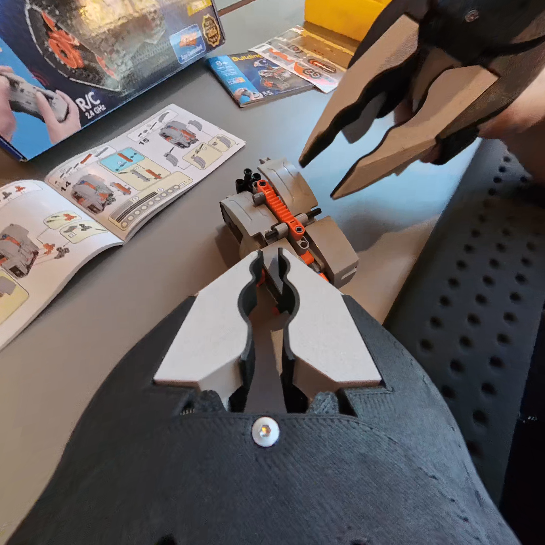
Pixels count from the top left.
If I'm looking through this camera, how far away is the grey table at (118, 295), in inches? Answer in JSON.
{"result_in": 7.7}
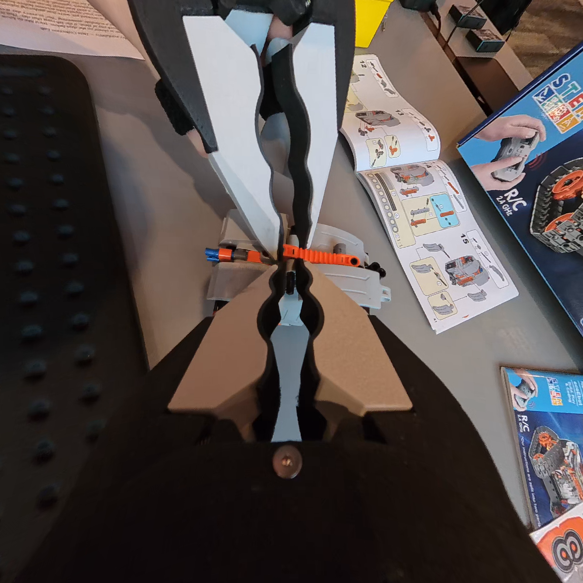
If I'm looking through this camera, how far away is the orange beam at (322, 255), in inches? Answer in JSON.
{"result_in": 6.2}
